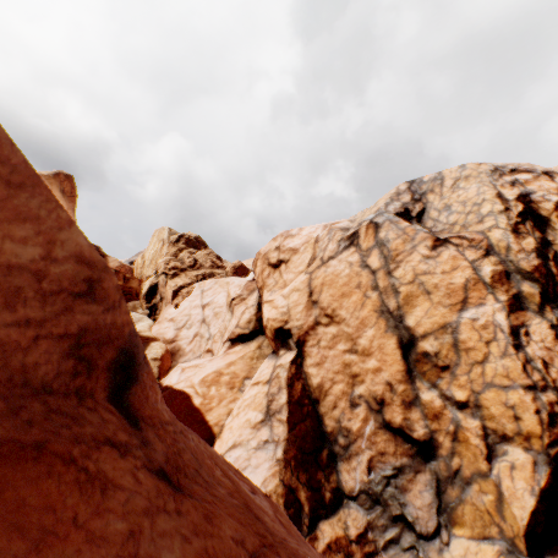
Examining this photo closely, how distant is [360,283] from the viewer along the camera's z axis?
63.6ft

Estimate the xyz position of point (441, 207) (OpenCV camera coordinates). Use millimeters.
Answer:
(8435, -3672, 19984)

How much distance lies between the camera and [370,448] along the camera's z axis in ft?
56.8

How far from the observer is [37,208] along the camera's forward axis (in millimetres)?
2156

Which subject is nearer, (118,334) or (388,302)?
(118,334)

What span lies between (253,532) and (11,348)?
2.06m

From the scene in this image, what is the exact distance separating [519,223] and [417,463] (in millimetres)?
11533

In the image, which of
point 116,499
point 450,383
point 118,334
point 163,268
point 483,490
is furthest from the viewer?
point 163,268

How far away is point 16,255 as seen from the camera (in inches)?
80.3

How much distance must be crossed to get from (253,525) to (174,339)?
41.5 meters

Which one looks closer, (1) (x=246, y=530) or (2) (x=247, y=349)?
(1) (x=246, y=530)

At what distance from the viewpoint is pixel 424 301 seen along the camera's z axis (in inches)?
675

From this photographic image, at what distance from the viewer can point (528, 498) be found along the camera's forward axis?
13080 millimetres

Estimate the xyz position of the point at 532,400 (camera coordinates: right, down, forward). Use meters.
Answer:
(9.29, 4.46, 13.76)

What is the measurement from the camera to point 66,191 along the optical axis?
5859 centimetres

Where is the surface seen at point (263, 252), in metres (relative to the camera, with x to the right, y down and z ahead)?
(-0.93, -1.69, 25.99)

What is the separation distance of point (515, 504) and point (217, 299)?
34.2m

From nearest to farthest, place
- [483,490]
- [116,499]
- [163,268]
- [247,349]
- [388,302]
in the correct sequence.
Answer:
[116,499]
[483,490]
[388,302]
[247,349]
[163,268]

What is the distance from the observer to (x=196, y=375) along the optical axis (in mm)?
23717

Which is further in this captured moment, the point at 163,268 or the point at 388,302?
the point at 163,268

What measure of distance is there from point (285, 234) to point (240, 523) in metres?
23.1

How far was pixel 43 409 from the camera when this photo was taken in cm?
206

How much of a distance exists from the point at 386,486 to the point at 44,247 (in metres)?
18.2
